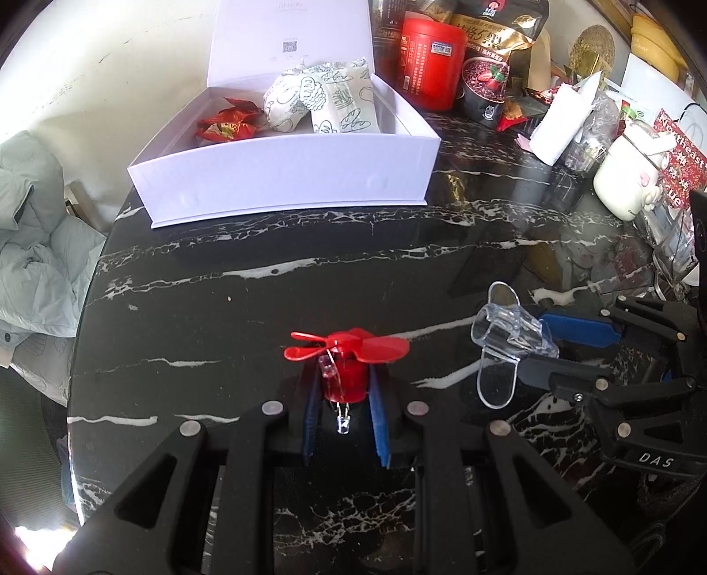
* **farther item, the spot at pixel (516,251) vs the spot at pixel (328,480):** the spot at pixel (516,251)
* **the spot at pixel (517,429) distance from viewpoint:** 109 millimetres
* **the spot at pixel (385,254) z distance from camera:** 173 millimetres
* **depth reading for the spot at pixel (242,144):** 143 millimetres
* **the spot at pixel (506,337) distance to camera:** 116 millimetres
* **the spot at pixel (160,407) distance from viewpoint:** 108 millimetres
